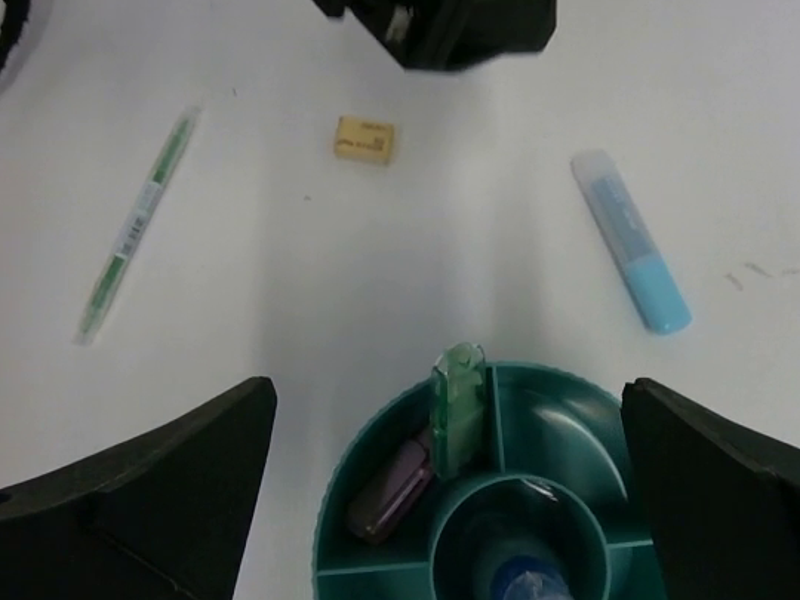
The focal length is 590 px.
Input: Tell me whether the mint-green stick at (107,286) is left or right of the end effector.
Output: left
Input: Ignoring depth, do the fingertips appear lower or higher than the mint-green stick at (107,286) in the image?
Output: lower
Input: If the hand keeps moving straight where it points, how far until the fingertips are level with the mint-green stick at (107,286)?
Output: 14.3 centimeters
